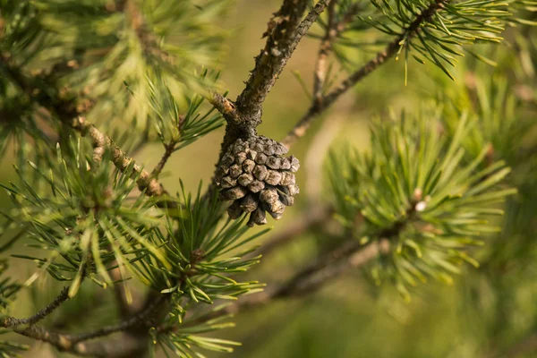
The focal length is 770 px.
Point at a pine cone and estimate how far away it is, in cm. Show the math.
Position in the image: (257, 179)
Edge pixels: (252, 137), (262, 224)
Span in the image = √((262 - 252)² + (224 - 137)²) = 88 px
Actual span ≈ 3.8 cm
Distance from the camera = focal length × actual span / span in the image = 770 × 3.8 / 88 = 33.2 cm
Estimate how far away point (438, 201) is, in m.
0.40
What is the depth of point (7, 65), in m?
0.33
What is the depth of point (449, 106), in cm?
46.3
